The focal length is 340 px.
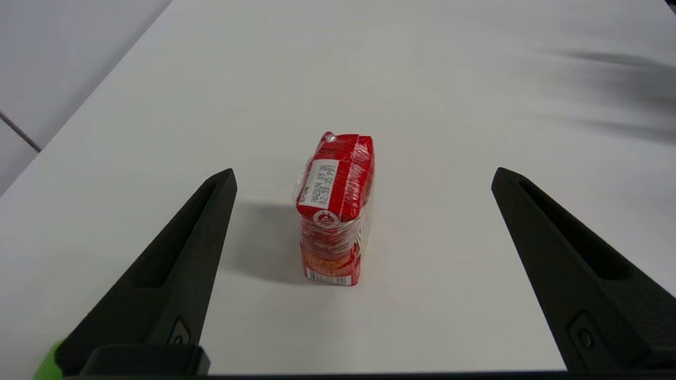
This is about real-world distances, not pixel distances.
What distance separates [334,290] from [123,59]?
31.9 cm

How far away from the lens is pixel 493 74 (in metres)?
0.336

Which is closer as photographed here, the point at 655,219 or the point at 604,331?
the point at 604,331

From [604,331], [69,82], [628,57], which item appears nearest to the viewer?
[604,331]

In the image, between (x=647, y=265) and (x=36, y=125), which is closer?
(x=647, y=265)

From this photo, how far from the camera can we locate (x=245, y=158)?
27.0 centimetres

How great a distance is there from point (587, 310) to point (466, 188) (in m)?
0.189

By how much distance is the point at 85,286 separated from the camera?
210 mm

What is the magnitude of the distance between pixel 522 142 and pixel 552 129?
0.035 metres

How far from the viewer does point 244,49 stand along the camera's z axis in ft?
1.159

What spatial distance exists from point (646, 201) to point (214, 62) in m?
0.393

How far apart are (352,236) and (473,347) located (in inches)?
3.95

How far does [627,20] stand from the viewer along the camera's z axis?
39.7cm

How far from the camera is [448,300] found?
208 mm

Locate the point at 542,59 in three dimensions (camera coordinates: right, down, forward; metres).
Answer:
(0.207, -0.141, 0.352)

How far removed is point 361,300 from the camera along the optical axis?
208 millimetres

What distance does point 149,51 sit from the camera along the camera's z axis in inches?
13.77

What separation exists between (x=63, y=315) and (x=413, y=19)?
1.367 feet

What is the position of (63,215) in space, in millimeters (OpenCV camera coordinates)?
(-198, 15, 238)

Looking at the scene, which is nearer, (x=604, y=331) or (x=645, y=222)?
(x=604, y=331)

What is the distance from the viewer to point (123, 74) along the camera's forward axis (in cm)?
32.7

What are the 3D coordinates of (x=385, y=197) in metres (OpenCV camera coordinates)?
(0.031, 0.002, 0.251)

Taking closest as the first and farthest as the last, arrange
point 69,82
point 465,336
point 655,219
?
point 465,336 < point 655,219 < point 69,82
